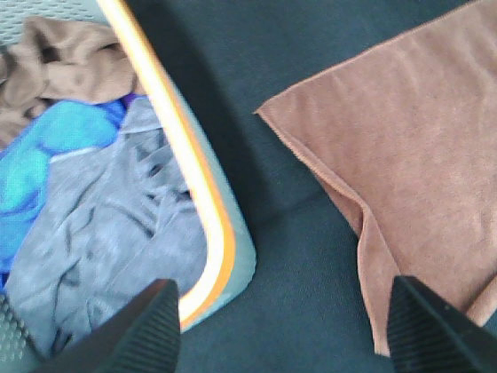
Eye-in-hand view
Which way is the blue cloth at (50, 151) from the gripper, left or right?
left
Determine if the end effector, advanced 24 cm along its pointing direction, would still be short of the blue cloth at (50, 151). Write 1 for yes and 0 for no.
1
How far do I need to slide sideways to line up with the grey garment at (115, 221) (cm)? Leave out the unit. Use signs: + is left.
14.6
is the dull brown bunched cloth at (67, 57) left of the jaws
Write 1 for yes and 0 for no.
1
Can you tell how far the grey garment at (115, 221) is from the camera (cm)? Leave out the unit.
39.7
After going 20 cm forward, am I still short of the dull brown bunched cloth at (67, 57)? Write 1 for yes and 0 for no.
1
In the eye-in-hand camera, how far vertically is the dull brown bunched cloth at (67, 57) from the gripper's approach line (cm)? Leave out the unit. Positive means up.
4.2
